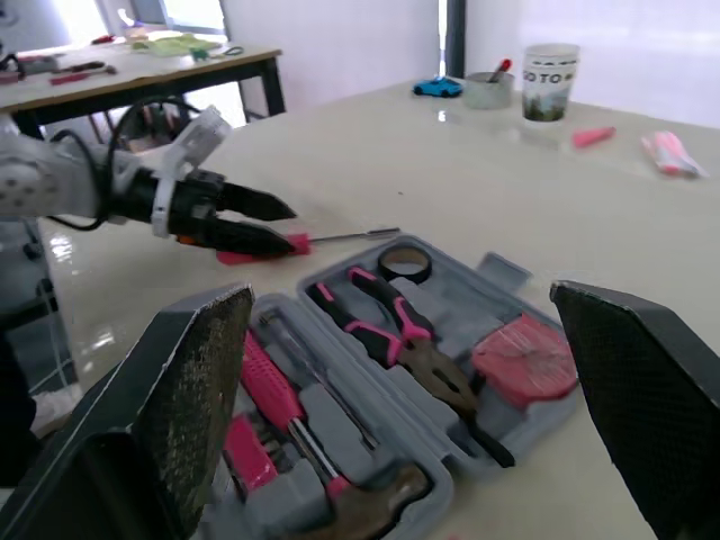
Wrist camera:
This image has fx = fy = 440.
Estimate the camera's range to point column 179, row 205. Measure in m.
0.357 meters

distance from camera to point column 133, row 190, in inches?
14.1 inches

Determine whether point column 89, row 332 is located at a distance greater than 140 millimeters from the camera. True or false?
True

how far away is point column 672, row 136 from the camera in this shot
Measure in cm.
54.7 centimeters

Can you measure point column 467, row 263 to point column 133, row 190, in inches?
11.3 inches

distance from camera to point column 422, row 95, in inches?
33.3 inches

